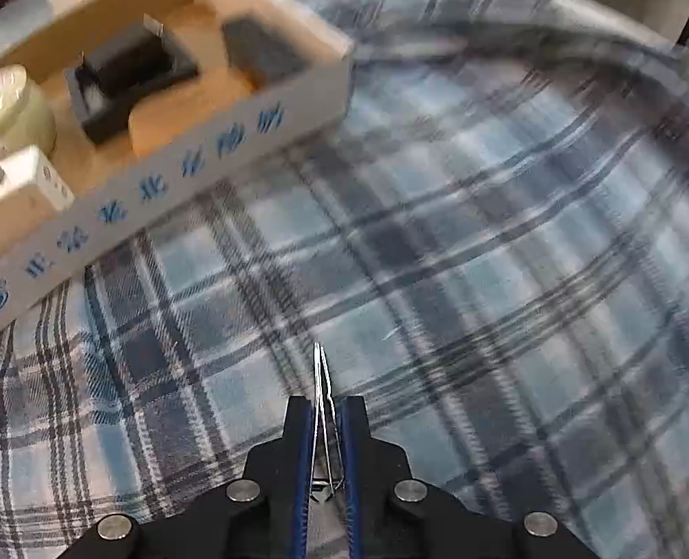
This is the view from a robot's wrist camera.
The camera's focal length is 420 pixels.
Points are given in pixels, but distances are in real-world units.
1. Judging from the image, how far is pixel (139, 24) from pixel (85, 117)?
5.9 cm
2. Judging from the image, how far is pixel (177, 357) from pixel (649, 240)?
21.8 cm
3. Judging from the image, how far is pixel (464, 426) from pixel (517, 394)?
2.3 cm
